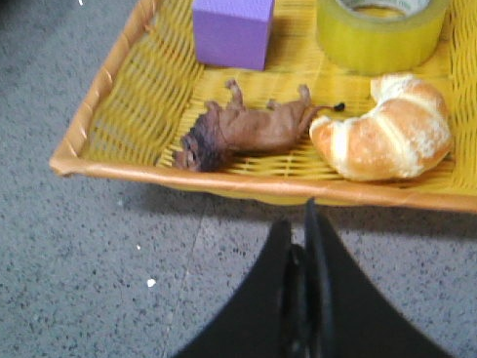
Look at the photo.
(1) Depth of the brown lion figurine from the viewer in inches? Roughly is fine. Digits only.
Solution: 13
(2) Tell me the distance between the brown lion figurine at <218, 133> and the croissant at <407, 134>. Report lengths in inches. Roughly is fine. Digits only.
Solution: 5
